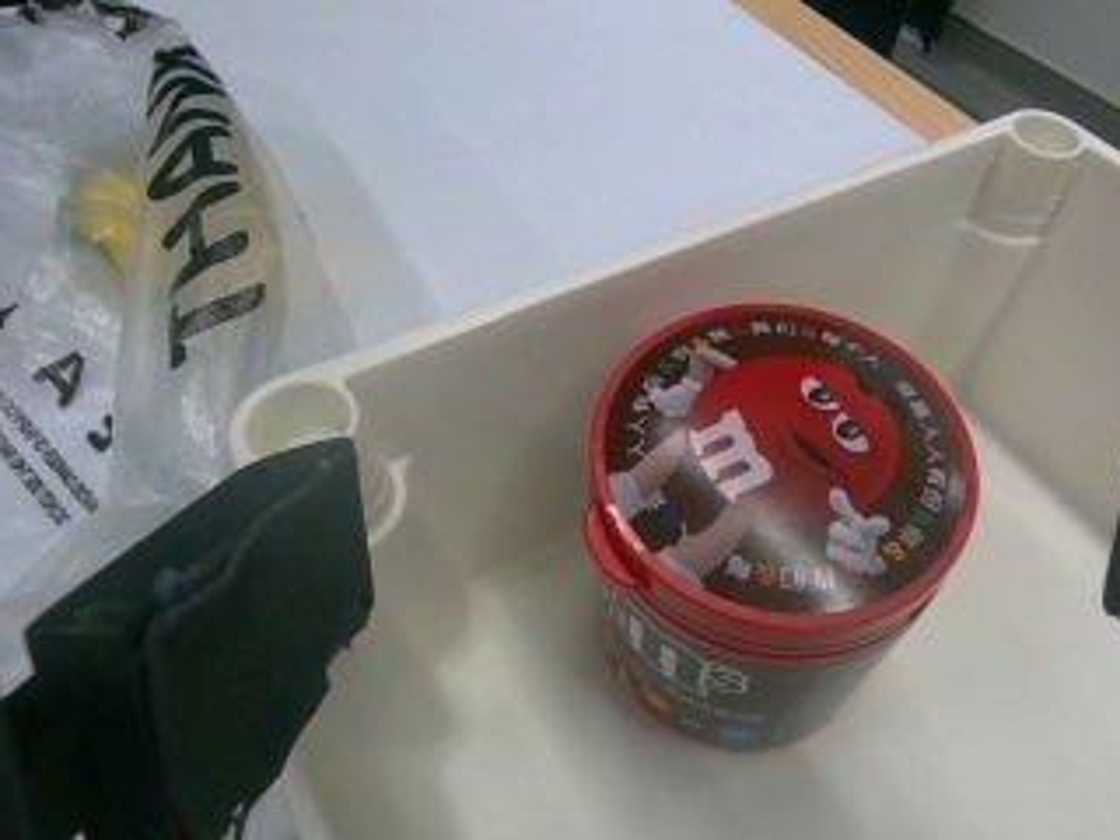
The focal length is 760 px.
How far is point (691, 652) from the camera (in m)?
0.124
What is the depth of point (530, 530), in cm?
18.1
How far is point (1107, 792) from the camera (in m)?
0.167
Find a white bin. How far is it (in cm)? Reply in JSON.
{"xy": [1111, 323], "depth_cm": 18.6}
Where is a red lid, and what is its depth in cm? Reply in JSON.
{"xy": [782, 456], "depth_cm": 12.1}
